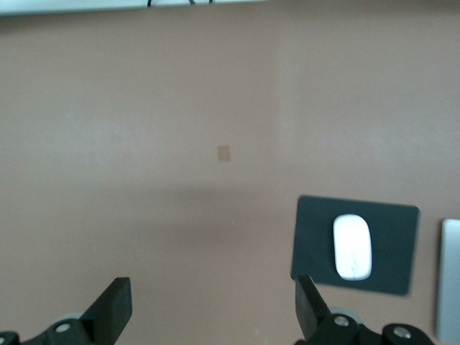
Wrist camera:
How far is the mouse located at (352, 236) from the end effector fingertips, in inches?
Around 15.8 in, I'd say.
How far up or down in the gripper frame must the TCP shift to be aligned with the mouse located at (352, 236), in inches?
It's 3.0 in down in the gripper's frame.
